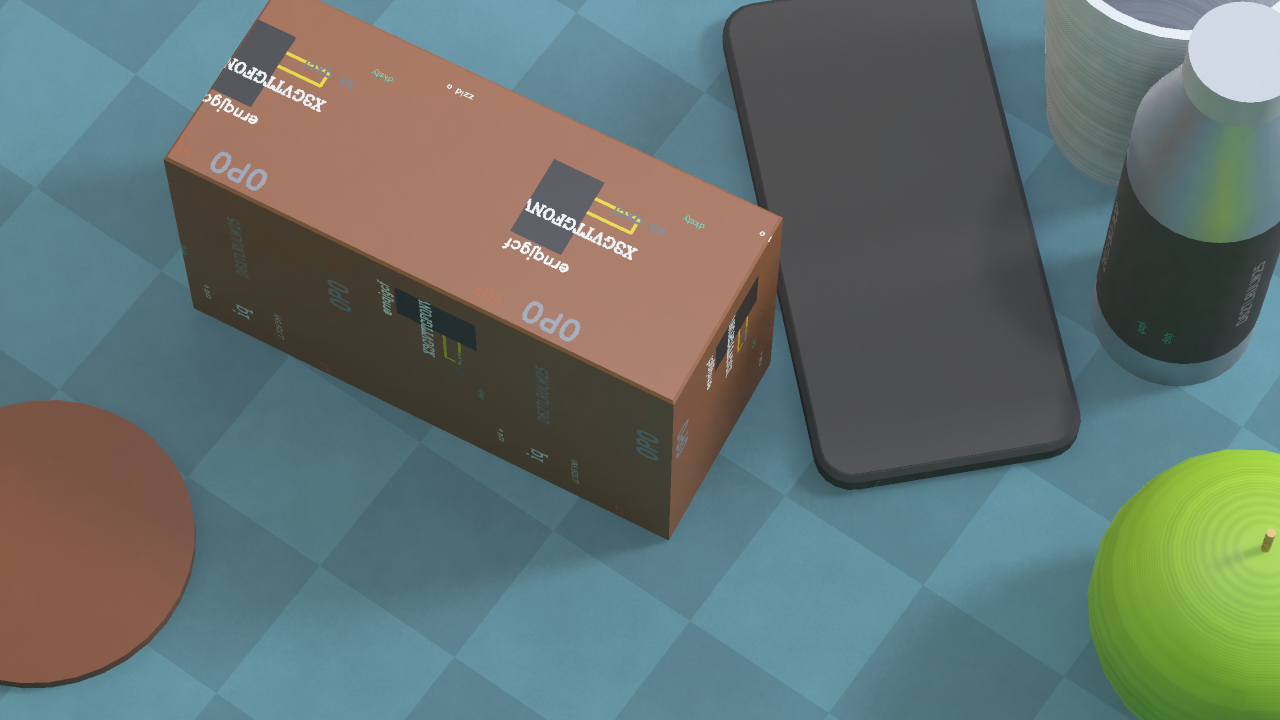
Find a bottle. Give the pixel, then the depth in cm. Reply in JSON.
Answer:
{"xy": [1197, 207], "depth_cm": 107.4}

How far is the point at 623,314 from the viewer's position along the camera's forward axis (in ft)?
3.527

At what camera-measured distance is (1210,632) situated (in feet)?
3.474

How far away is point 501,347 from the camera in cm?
108.9

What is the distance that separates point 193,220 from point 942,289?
0.716ft

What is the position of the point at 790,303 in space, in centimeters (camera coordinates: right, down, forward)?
(4.3, -1.6, 117.0)

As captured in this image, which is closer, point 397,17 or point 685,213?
point 685,213

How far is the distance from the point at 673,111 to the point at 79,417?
0.653 feet

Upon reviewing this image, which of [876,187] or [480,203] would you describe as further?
[876,187]

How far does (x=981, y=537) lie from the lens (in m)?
1.148

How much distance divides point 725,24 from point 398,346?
0.526 ft

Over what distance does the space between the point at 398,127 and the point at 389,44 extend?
2.6 centimetres

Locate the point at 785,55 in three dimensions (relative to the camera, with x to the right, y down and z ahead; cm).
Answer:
(4.3, -9.1, 120.6)

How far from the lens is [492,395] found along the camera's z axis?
112.0 centimetres

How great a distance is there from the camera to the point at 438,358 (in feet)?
3.664

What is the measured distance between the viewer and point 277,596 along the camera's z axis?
1.138 m

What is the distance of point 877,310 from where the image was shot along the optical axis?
46.04 inches
